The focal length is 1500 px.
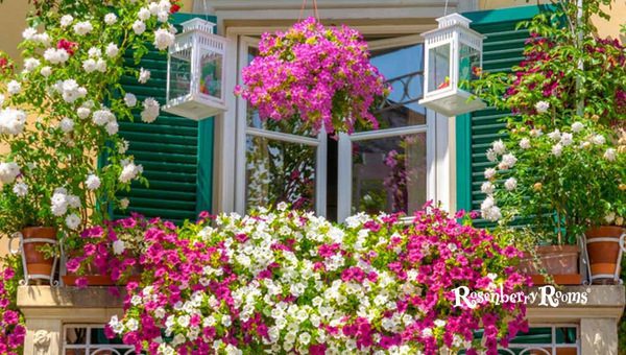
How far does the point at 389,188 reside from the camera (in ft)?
30.1

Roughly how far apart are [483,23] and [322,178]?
53.1 inches

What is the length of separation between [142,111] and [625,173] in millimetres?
2734

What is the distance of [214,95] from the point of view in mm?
8328

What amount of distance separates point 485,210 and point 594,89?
3.28 ft

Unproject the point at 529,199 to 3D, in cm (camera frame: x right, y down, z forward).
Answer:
(117, 12, 814)

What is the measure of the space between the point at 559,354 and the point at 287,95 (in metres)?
2.01

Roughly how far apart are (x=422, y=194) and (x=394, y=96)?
651mm

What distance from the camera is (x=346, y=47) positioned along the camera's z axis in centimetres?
811

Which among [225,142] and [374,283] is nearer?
[374,283]

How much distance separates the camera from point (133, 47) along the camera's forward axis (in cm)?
830

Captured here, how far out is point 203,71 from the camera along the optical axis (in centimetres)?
834

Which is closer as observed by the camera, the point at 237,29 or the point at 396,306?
the point at 396,306

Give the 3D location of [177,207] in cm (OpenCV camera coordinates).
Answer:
(-80, 17, 884)

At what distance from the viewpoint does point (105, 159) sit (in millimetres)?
8742

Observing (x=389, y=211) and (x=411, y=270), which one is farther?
(x=389, y=211)

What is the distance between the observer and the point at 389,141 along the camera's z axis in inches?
364

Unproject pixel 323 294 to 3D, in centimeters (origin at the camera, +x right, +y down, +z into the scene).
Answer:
(6, 60, 762)

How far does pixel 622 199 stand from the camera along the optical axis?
797cm

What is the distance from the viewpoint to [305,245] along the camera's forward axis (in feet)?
25.9

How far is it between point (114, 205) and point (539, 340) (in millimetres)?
2511
